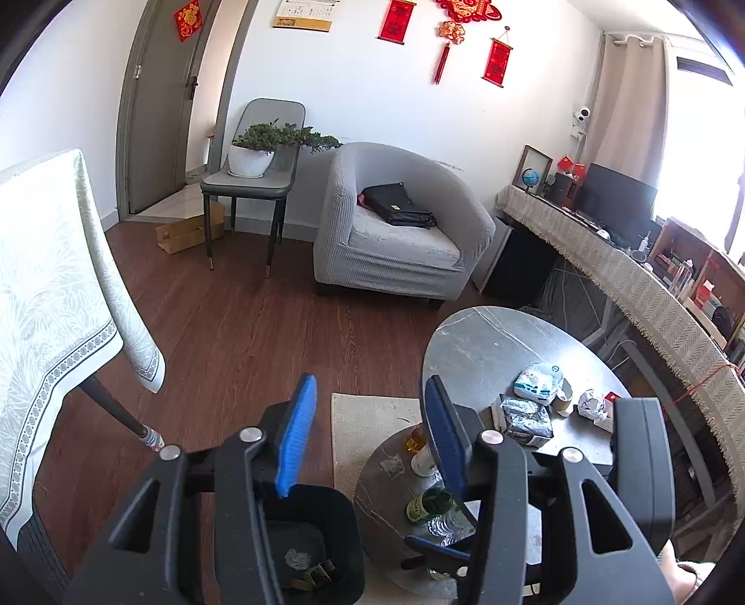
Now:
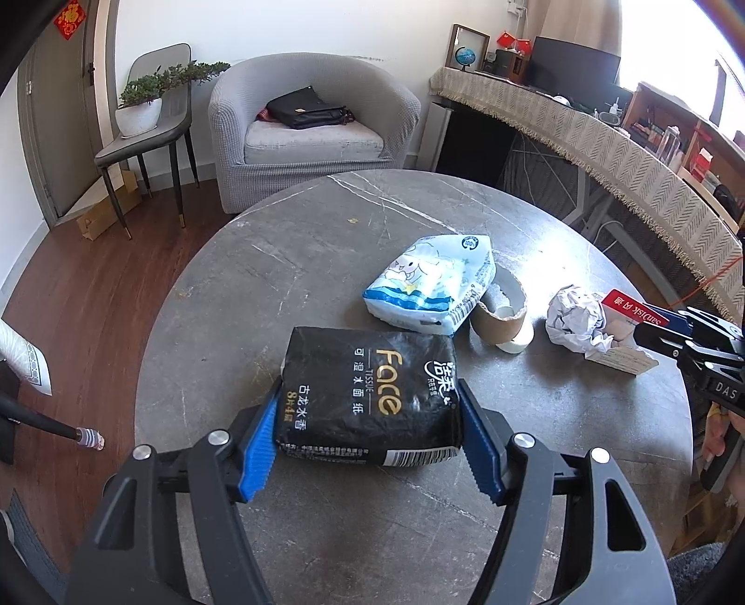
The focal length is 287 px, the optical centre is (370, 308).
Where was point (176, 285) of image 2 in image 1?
[424, 362]
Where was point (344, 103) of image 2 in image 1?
[430, 209]
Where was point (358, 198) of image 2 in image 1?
[493, 328]
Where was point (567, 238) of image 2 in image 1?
[590, 360]
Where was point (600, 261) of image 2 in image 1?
[609, 376]
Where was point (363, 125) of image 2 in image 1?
[444, 234]
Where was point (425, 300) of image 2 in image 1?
[540, 389]
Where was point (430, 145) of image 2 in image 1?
[489, 256]
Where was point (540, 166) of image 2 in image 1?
[576, 286]
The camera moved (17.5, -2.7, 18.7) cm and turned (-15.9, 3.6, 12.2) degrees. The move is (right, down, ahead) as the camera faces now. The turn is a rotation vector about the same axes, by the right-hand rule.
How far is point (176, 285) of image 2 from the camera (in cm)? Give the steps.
Same point in image 1: (424, 362)
Lens distortion: too large to triangulate
Depth ~ 15.8 cm
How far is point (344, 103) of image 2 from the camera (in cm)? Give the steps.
Same point in image 1: (430, 209)
Lens distortion: too large to triangulate
Depth ~ 98.4 cm
